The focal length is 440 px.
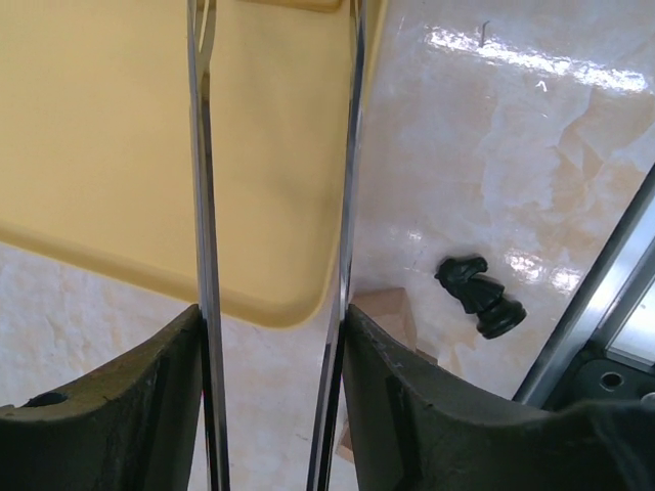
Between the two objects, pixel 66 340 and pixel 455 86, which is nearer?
pixel 455 86

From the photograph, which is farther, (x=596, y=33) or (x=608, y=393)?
(x=608, y=393)

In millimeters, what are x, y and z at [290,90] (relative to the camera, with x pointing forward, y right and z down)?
(223, -19, -78)

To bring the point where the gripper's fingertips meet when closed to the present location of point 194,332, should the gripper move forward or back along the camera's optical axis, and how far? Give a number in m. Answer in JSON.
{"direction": "back", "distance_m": 0.034}

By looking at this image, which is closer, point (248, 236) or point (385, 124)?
point (385, 124)

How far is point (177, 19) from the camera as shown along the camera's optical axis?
22.3 cm

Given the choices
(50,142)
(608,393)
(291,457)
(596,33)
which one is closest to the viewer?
(596,33)

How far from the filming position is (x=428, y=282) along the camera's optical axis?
240 millimetres

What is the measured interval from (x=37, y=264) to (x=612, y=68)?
1.177 feet

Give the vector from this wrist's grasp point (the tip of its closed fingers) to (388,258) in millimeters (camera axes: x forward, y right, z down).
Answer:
(93, 50, -15)

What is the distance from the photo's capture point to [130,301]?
29.4 centimetres

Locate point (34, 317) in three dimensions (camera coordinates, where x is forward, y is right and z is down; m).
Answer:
(0.322, -0.229, 0.056)

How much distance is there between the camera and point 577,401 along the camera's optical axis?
231 millimetres

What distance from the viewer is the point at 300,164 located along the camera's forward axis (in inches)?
9.20

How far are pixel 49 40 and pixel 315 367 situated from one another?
0.251m

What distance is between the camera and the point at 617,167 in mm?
204

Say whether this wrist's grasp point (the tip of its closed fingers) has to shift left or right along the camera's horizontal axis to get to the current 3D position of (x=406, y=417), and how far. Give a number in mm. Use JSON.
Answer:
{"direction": "right", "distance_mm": 31}

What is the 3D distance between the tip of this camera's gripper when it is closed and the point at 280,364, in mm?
144

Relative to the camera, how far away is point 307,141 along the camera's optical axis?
229 millimetres

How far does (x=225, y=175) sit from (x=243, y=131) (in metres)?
0.027

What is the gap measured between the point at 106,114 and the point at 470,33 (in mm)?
199

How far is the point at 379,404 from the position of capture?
0.089 meters

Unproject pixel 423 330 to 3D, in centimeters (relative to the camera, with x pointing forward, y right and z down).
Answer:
(25.0, 5.2, 4.7)

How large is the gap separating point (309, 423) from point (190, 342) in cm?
20.4

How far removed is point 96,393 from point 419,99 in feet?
0.619

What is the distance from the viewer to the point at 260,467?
0.313 metres

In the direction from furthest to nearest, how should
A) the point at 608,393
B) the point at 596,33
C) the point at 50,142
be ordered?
the point at 50,142
the point at 608,393
the point at 596,33
